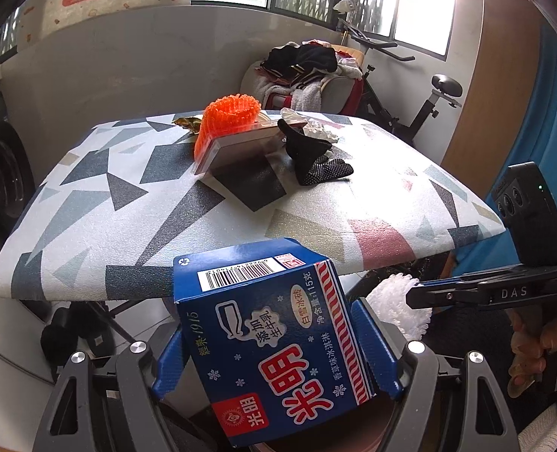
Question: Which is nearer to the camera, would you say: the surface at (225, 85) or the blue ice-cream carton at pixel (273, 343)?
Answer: blue ice-cream carton at pixel (273, 343)

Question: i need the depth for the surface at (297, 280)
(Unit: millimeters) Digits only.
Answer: 104

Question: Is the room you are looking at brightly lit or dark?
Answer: The room is brightly lit, with light coming in through the windows at the back.

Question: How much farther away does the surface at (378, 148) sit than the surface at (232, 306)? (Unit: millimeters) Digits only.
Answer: 407

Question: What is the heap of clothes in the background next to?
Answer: The heap of clothes is next to an exercise bike.

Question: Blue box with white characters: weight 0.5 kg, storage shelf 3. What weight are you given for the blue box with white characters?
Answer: The blue box's weight is given as 0.5 kg.

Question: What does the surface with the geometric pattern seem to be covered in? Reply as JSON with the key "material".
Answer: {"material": "fabric"}

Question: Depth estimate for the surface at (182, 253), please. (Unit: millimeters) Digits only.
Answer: 213

